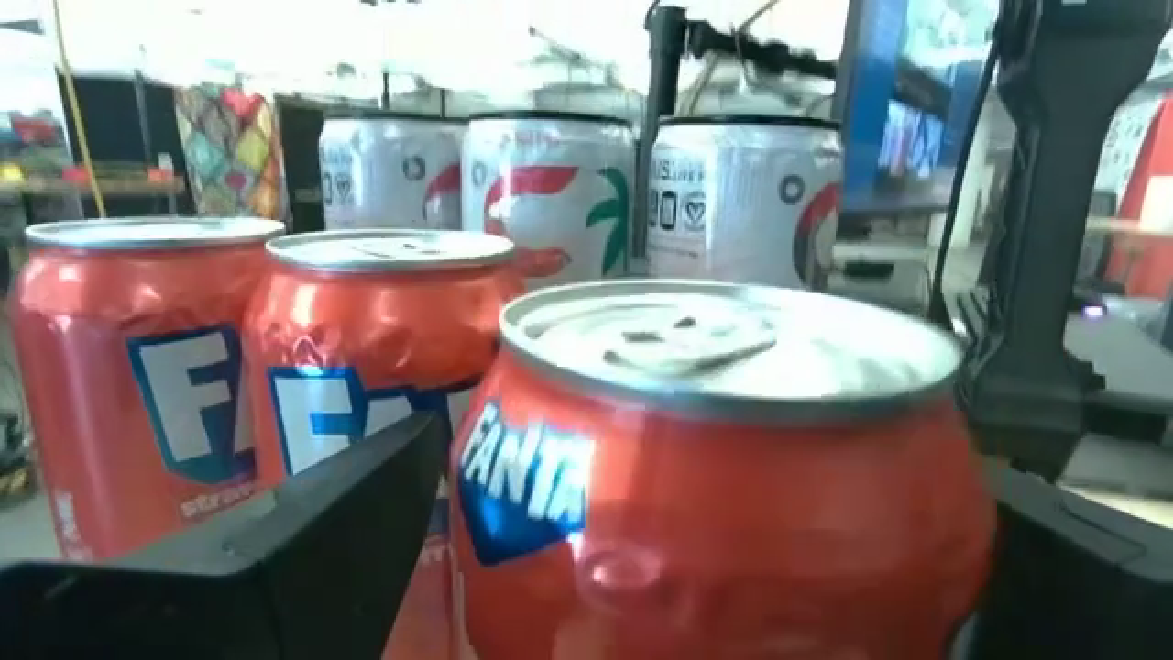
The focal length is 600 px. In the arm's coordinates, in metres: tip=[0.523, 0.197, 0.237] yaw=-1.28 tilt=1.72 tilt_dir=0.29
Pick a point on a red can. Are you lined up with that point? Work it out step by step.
Red can: pixel (380, 299)
Where the gripper would land if it went straight down: (646, 439)
Offset right in the picture ≈ -0.049 m
Offset up in the picture ≈ 0.003 m
Picture right, in the arm's axes = (cos(yaw), sin(yaw)) = (cos(-1.28), sin(-1.28)) = (0.287, -0.958)
Picture up, in the arm's axes = (-sin(yaw), cos(yaw)) = (0.958, 0.287)
Move = offset right * picture right + offset up * picture up = -0.049 * (0.287, -0.958) + 0.003 * (0.958, 0.287) = (-0.011, 0.048) m
Target = tip + move = (0.523, 0.197) + (-0.011, 0.048) = (0.512, 0.245) m
Distance to move = sqrt((-0.011)^2 + 0.048^2) = 0.049 m
Lined up (within 0.02 m)? 0.049 >= 0.02, so no
